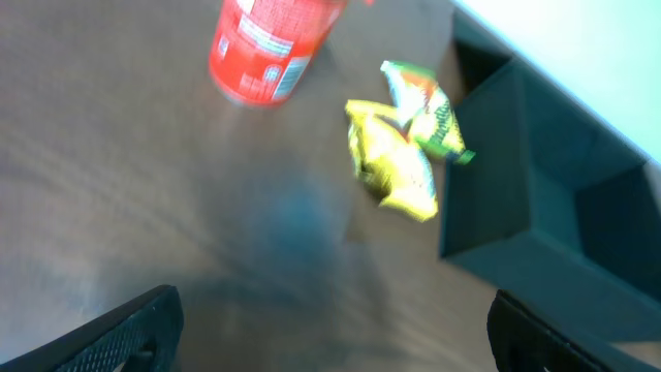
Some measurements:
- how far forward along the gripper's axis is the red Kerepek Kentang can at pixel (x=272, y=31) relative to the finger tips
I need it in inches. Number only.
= 5.5
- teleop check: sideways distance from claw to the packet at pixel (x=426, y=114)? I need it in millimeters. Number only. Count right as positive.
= 81
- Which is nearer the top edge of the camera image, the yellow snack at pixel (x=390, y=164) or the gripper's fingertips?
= the yellow snack at pixel (x=390, y=164)
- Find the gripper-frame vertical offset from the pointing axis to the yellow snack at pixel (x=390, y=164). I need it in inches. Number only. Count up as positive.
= -0.8
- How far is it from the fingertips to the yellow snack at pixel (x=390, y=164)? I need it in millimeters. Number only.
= 163
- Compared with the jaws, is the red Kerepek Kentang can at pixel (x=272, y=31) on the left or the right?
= left
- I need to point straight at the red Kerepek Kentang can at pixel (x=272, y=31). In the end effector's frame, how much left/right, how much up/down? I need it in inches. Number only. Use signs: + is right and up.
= [-1.3, 2.7]
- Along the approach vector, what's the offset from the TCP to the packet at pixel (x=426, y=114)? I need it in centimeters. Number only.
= 21.8
